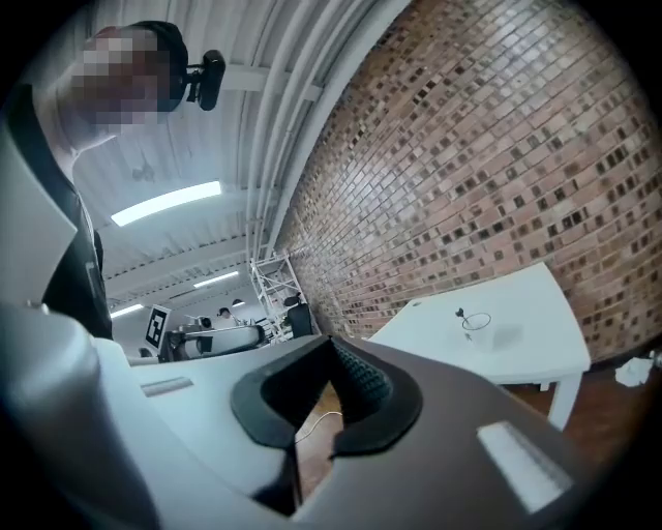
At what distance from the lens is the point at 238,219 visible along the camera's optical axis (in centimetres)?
278.4

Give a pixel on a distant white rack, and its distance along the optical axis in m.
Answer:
(272,286), 2.280 m

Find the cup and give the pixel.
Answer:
(475, 323)

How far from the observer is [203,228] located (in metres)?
2.420

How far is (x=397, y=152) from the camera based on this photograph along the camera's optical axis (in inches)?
30.61

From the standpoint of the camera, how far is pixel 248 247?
10.395ft

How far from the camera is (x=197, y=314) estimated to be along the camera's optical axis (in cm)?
352.2

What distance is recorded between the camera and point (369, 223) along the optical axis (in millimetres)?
1111

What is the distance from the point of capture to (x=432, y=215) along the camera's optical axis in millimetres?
748

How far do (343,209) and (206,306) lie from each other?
187.81 inches

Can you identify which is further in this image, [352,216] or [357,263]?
[357,263]

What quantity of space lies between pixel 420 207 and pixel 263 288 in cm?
226.2

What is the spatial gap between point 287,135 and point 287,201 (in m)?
0.980

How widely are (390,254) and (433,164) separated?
617mm

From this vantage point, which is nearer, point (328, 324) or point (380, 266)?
point (380, 266)

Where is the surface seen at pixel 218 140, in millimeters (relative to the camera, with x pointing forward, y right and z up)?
(1240, -1252, 1322)

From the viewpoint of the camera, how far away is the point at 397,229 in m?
0.950

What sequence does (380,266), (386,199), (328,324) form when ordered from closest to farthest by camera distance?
(386,199)
(380,266)
(328,324)

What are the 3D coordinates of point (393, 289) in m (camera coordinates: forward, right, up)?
(1.104, 0.455, -0.218)
